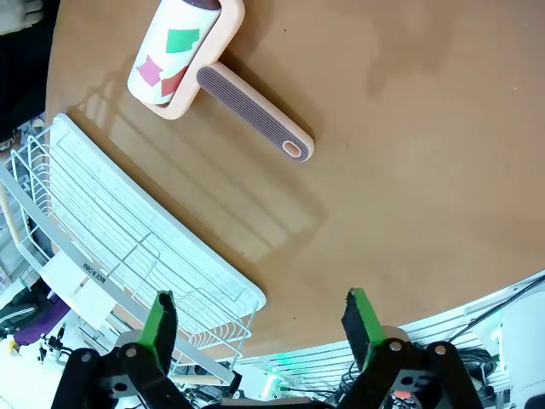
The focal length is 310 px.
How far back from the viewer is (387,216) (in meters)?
0.285

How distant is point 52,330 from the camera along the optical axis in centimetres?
319.3

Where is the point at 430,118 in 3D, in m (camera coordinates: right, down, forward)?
(0.122, -0.072, 0.210)

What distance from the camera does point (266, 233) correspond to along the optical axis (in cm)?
36.9

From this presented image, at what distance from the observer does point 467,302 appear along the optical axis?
1.016ft

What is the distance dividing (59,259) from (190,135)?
0.382 meters

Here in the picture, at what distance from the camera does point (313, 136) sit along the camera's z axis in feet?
0.866

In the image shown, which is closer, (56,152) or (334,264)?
(334,264)

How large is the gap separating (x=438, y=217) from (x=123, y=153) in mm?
390

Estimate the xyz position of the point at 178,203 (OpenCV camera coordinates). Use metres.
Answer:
(-0.127, -0.011, 0.402)

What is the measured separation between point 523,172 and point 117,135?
17.82 inches

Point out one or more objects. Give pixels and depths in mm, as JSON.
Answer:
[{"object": "roller", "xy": [214, 72], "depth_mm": 232}]

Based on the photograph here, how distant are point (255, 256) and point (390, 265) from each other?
6.95 inches

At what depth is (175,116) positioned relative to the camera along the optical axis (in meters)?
0.275

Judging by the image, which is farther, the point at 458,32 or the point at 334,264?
the point at 334,264

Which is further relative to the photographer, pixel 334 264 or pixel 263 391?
pixel 263 391

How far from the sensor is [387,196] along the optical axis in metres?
0.271

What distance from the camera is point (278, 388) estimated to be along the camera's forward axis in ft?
2.777
